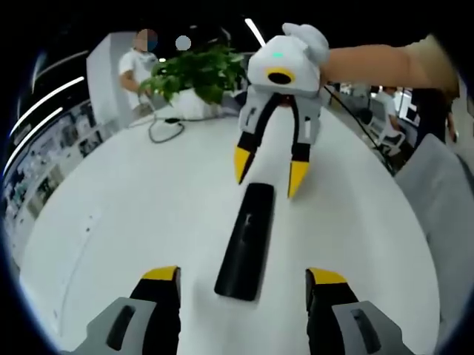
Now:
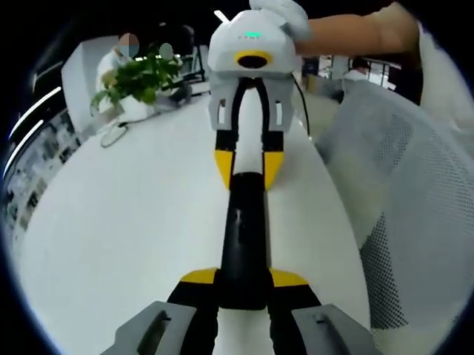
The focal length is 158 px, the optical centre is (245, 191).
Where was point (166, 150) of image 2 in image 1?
[274, 165]
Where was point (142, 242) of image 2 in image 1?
hidden
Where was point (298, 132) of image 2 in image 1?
[379, 166]
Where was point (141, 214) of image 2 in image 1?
[298, 247]
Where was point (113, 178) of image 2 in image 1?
[204, 189]
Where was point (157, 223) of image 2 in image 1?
[325, 256]
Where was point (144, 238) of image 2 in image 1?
hidden
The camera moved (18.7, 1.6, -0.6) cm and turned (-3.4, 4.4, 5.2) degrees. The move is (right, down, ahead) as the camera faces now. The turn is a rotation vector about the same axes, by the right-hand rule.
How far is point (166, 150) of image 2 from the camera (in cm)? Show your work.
Same point in image 1: (274, 165)
Lens distortion: too large to triangulate
Depth by eye ≈ 28.3 cm
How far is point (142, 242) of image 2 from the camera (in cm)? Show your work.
Same point in image 1: hidden, so can't triangulate
Depth by eye ≈ 14.6 cm
